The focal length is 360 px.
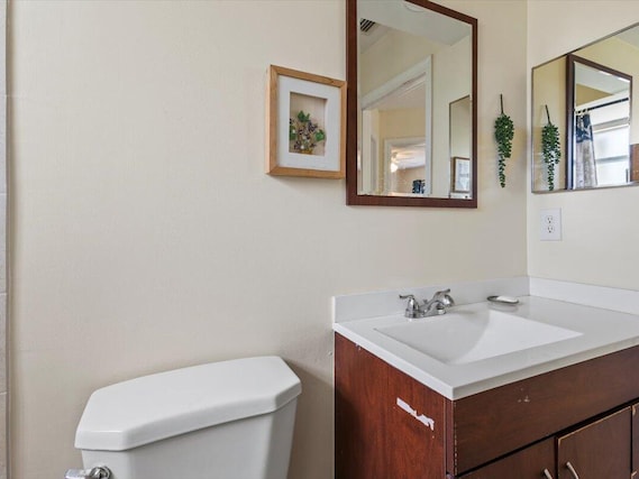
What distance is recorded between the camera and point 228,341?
38.5 inches

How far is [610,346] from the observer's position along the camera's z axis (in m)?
0.85

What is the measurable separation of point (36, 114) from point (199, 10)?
47 cm

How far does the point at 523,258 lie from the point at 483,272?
0.24 metres

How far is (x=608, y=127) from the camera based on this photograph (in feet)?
3.76

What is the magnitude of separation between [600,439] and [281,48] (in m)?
1.32

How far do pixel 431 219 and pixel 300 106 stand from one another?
0.60 meters

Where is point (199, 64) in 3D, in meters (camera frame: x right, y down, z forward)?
(-0.31, -0.46, 0.95)

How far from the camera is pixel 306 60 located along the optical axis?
1.07 metres

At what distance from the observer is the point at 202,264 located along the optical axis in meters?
0.95

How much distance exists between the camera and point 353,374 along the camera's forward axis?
3.30 ft

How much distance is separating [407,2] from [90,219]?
3.86ft

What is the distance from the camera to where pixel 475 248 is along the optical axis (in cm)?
134

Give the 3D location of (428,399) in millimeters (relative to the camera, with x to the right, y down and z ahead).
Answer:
(224, 330, 721)

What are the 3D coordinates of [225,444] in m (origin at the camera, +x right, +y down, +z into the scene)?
(-0.20, 0.44, 0.77)

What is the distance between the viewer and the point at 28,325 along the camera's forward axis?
805 millimetres

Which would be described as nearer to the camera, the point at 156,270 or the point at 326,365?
the point at 156,270

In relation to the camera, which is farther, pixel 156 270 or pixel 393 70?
pixel 393 70

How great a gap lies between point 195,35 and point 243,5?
17 cm

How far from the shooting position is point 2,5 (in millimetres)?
780

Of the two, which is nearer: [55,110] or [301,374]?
[55,110]
